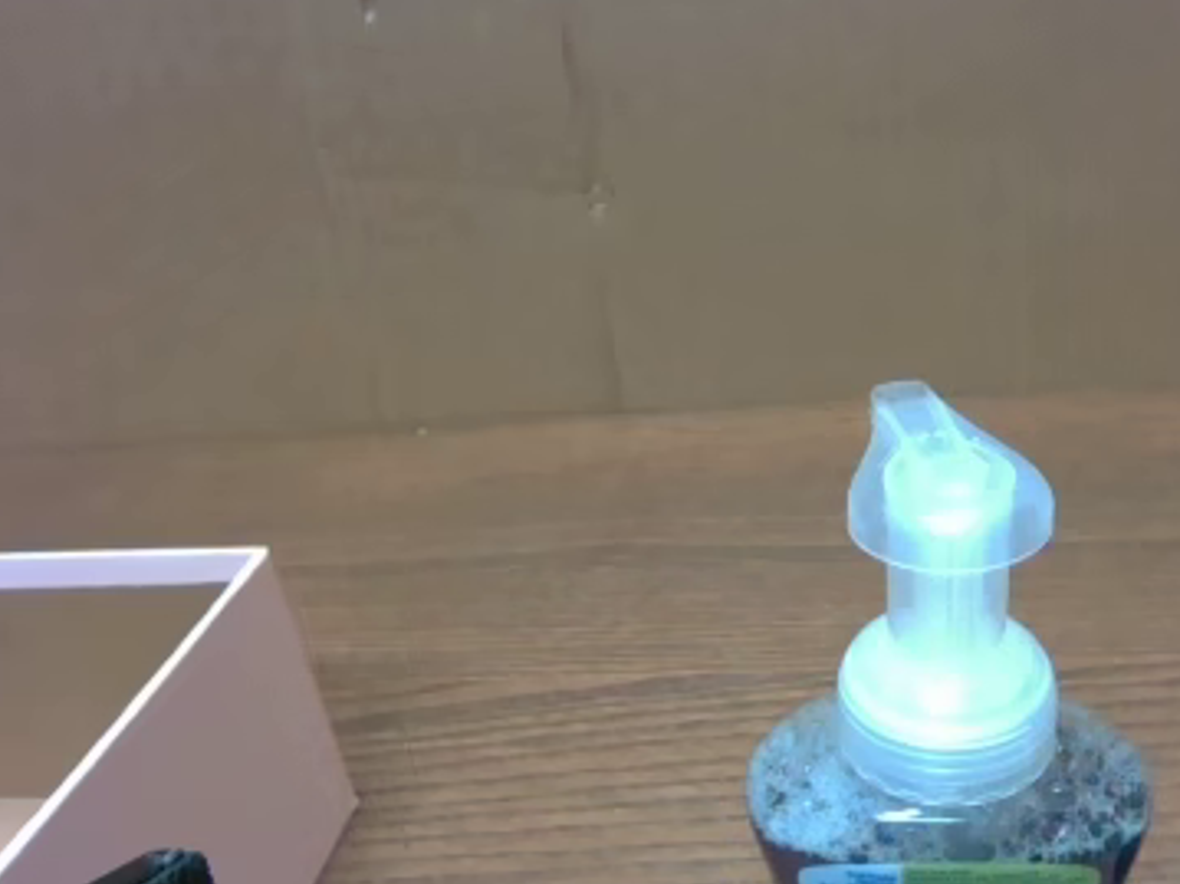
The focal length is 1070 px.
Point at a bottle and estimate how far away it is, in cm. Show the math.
Position in the image: (951, 793)
Edge pixels: (757, 750), (1135, 750)
Apparent span = 1135 - 757 = 378 px
Real span ~ 7.5 cm
Depth = focal length * real span / apparent span = 1070 * 7.5 / 378 = 21.2 cm
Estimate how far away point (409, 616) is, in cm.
46.8
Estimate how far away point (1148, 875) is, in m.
0.31
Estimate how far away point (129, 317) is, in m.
0.62
